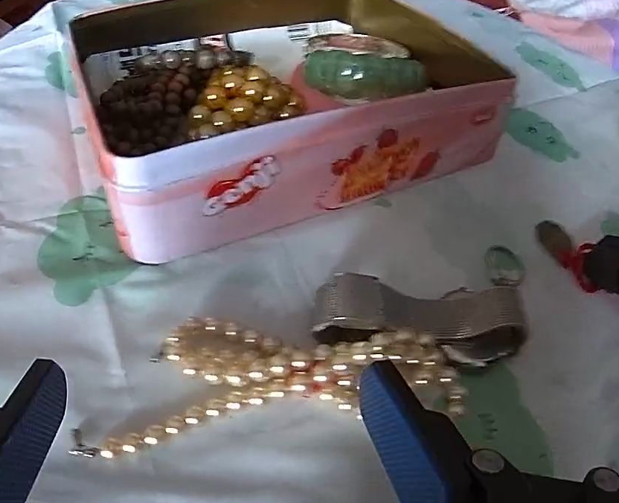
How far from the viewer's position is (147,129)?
0.188 metres

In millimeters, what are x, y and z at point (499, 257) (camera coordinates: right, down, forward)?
(81, 3, 182)

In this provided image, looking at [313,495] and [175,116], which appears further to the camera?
[175,116]

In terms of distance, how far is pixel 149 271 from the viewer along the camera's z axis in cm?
15.5

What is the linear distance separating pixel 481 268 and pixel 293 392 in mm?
94

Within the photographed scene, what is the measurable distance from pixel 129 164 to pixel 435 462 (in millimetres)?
111

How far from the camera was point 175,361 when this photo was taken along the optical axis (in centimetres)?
13.0

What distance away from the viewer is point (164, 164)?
13.0cm

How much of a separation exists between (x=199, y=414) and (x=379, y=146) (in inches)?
4.56

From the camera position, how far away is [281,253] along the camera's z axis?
0.552ft

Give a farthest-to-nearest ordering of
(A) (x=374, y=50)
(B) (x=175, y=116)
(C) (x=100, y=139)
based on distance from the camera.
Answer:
(A) (x=374, y=50) > (B) (x=175, y=116) > (C) (x=100, y=139)

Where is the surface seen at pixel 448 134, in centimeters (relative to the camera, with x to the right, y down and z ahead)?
(6.3, -5.0, 19.2)

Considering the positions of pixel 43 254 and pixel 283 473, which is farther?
pixel 43 254

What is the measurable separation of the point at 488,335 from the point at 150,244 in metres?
0.119

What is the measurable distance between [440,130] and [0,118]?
0.721ft

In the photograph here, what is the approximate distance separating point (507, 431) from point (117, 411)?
0.403 ft

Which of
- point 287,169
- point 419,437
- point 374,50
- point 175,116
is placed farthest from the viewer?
point 374,50

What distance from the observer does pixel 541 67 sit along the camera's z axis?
313 millimetres

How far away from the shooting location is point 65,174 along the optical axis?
18.0 cm

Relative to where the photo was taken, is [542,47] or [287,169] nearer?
[287,169]

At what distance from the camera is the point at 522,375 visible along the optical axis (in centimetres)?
14.8

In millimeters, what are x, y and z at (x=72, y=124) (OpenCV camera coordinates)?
(-119, -66, 204)

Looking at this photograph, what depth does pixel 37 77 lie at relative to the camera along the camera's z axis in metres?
0.225
